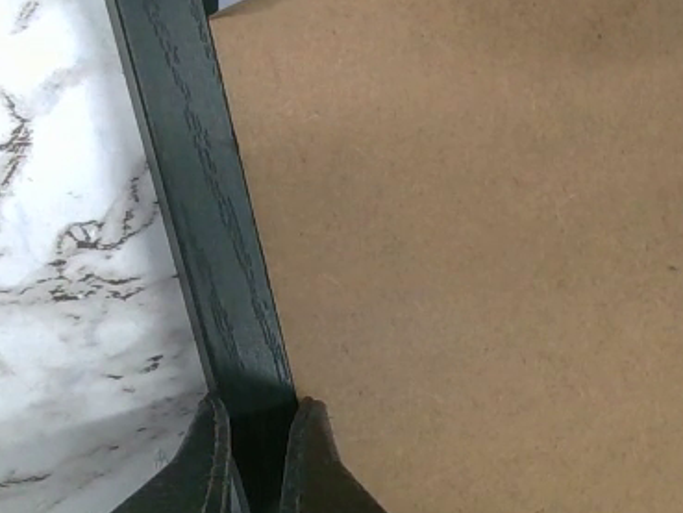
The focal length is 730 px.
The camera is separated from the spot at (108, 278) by 14.3 centimeters.
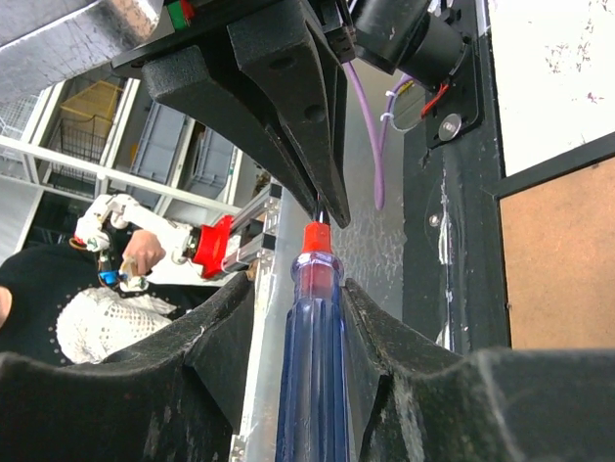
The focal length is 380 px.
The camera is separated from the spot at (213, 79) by 11.4 centimeters.
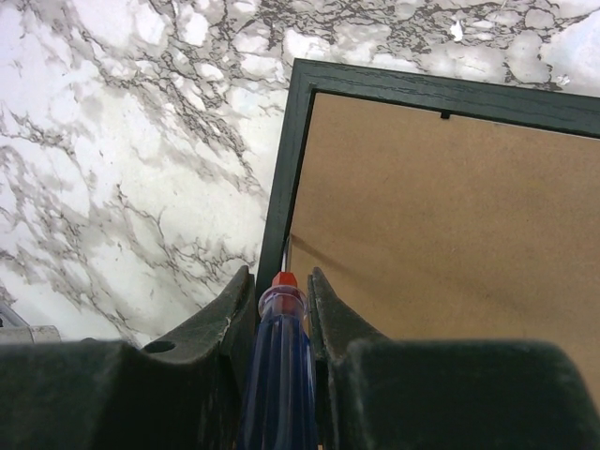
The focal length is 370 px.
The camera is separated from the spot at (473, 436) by 3.0 centimeters.
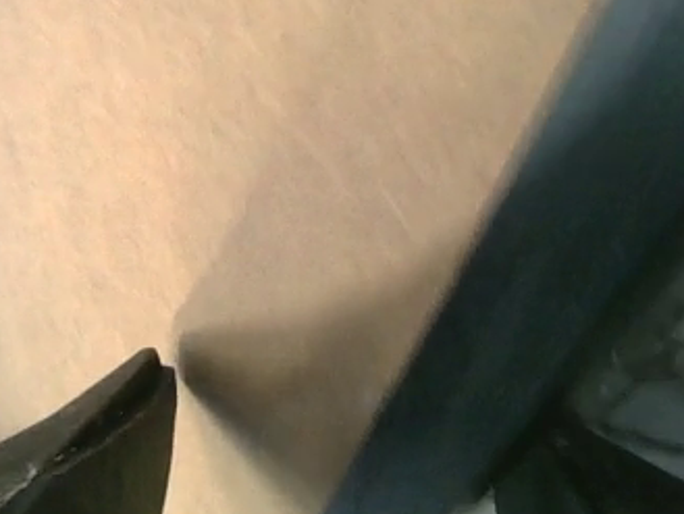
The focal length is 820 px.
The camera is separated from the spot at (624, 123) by 10.3 centimeters.
